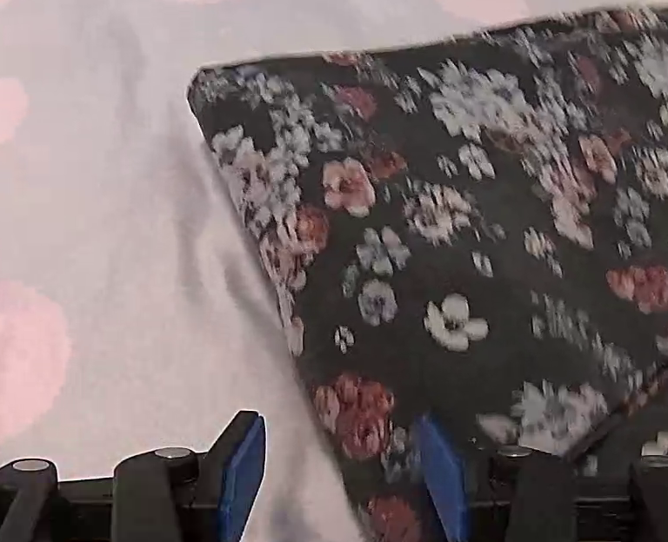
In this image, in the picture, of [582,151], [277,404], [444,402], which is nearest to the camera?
[444,402]

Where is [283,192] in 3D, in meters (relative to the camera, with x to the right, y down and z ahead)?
(-0.018, -0.028, 0.229)

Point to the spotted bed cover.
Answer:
(13, 56)

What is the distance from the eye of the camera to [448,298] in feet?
0.68

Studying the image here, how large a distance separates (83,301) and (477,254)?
0.15m

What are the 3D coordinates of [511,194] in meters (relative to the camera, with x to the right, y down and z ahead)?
(0.070, -0.031, 0.250)

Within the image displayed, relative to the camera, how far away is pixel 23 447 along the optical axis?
20.1 centimetres

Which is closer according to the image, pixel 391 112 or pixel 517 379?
pixel 517 379

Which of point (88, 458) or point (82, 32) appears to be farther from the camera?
point (82, 32)

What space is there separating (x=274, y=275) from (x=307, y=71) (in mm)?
100

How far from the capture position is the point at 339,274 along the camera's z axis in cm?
21.0

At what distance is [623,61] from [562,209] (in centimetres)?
13.7

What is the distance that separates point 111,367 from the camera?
222mm

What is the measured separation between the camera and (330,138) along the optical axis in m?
0.24

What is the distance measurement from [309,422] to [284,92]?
0.13 meters

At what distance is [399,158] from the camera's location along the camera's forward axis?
243mm

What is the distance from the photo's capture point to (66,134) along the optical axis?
0.969 ft

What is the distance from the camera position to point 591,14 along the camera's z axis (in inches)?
14.17
